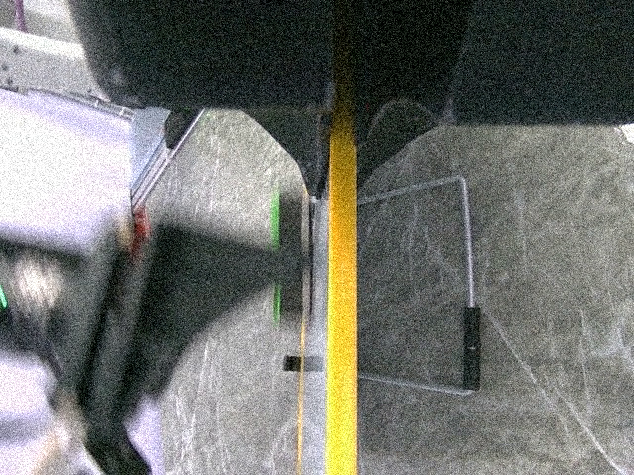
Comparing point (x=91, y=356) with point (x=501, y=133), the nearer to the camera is point (x=91, y=356).
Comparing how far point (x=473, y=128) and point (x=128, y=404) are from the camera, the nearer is point (x=128, y=404).
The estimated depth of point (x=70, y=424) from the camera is 17.3 centimetres.
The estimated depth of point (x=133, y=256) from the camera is 18.7 centimetres.
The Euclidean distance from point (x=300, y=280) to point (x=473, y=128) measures 18.2 centimetres.
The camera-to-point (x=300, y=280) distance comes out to 20.4 centimetres.
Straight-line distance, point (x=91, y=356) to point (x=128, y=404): 2.8 centimetres.
